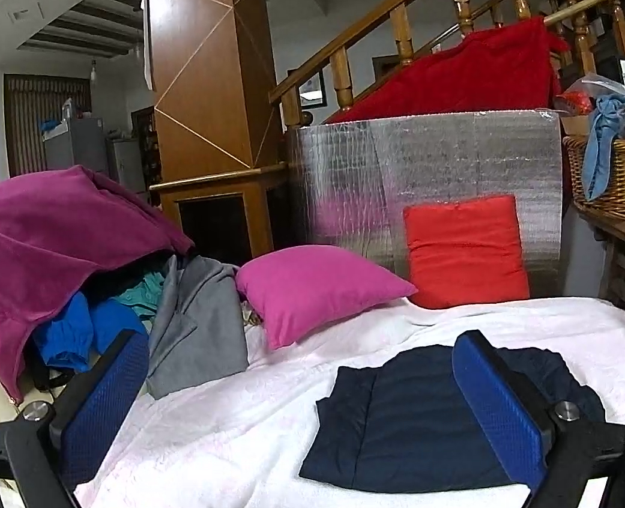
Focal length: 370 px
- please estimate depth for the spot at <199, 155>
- 46.0 inches.
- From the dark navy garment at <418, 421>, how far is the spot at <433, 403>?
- 1.8 inches.
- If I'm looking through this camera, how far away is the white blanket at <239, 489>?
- 19.0 inches.
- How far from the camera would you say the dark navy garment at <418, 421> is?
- 19.8 inches.
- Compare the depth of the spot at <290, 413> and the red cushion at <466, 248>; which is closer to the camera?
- The spot at <290, 413>.
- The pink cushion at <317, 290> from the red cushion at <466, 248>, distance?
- 22.0 inches.
